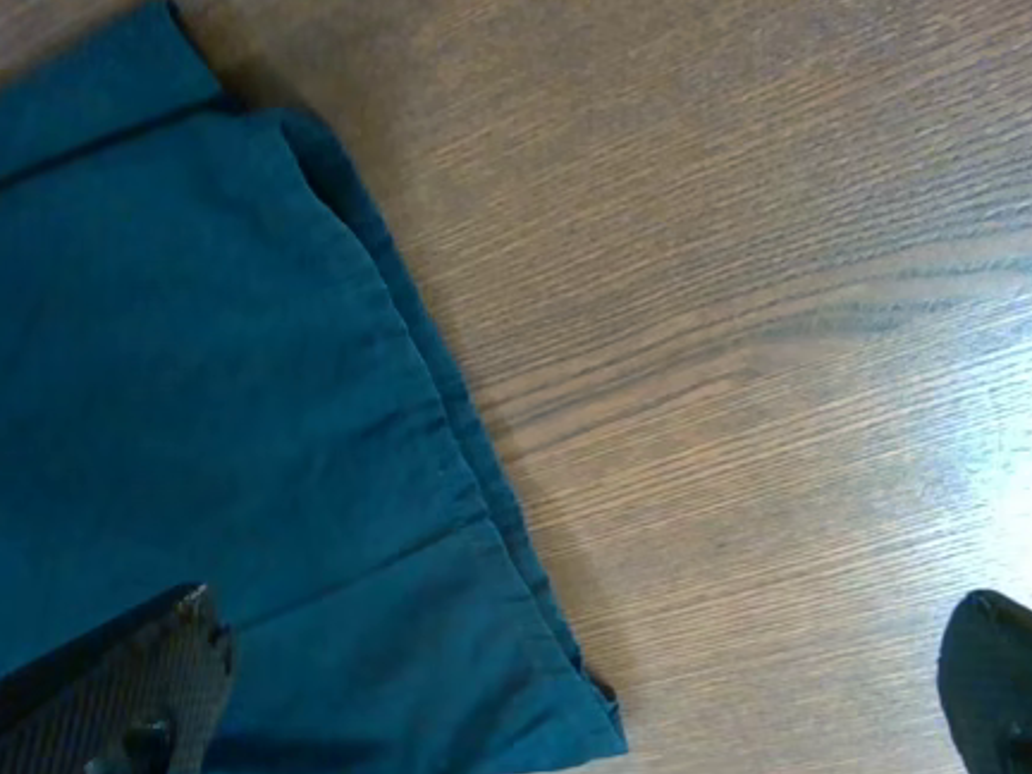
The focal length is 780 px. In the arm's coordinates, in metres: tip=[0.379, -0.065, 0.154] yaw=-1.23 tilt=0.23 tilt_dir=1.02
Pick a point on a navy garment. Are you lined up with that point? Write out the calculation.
Navy garment: at (146, 395)
Where the gripper would land: (659, 328)
Gap right in the picture ~ -0.190 m
Gap up in the picture ~ -0.033 m
Picture right, in the arm's axes = (cos(yaw), sin(yaw)) = (cos(-1.23), sin(-1.23)) = (0.334, -0.942)
Picture up, in the arm's axes = (-sin(yaw), cos(yaw)) = (0.942, 0.334)
Move = gap right * picture right + gap up * picture up = -0.190 * (0.334, -0.942) + (-0.033) * (0.942, 0.334) = (-0.095, 0.168) m
Goal = tip + move = (0.379, -0.065) + (-0.095, 0.168) = (0.284, 0.103) m
Length of the move = sqrt((-0.095)**2 + 0.168**2) = 0.193 m
Lined up (within 0.02 m)? 0.193 >= 0.02, so no
